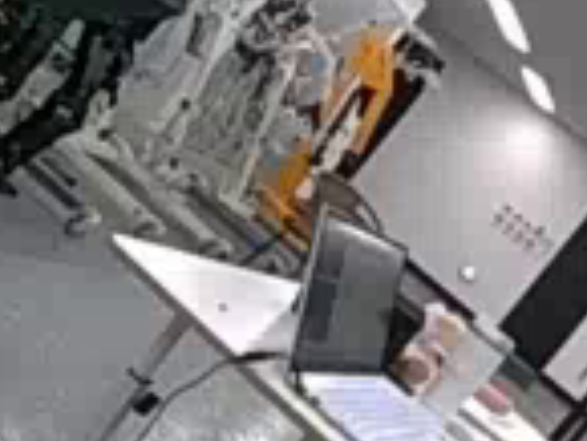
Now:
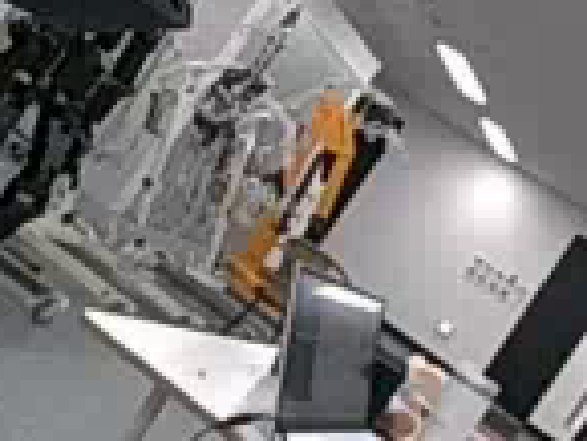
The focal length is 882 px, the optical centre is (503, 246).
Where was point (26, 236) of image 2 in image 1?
[63, 149]
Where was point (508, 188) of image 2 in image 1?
[543, 138]
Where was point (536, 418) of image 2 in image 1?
[551, 370]
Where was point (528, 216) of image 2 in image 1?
[560, 168]
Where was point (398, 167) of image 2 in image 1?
[435, 109]
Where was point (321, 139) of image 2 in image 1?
[360, 74]
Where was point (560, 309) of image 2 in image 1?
[585, 264]
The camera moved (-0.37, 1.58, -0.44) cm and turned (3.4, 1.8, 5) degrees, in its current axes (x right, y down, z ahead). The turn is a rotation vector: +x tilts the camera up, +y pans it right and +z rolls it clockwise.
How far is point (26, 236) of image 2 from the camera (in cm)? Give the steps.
In image 1: (63, 149)
Lens distortion: small
Corrected for the turn = (63, 149) rotated by (-3.4, -1.8, -5) degrees = (25, 241)
Shift in y = 241 - 236 = 5 px, too small to triangulate
Depth: about 413.1 cm
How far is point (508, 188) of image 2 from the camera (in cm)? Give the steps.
In image 1: (543, 138)
Lens distortion: small
Corrected for the turn = (543, 138) rotated by (-3.4, -1.8, -5) degrees = (508, 189)
Shift in y = 189 - 188 = 1 px, too small to triangulate
Depth: about 878.6 cm
